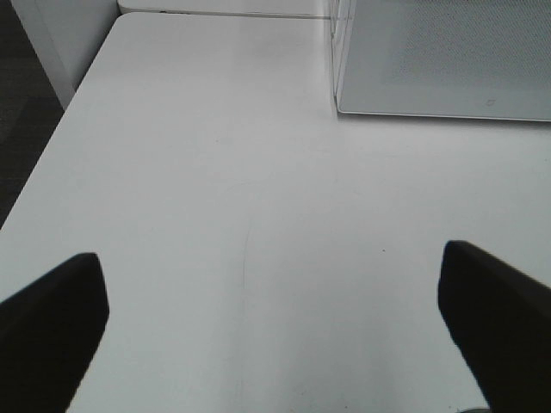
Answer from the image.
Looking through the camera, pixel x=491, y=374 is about 10.0 centimeters away.
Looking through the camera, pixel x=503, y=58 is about 44.8 centimeters away.
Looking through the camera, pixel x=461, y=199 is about 45.2 centimeters away.
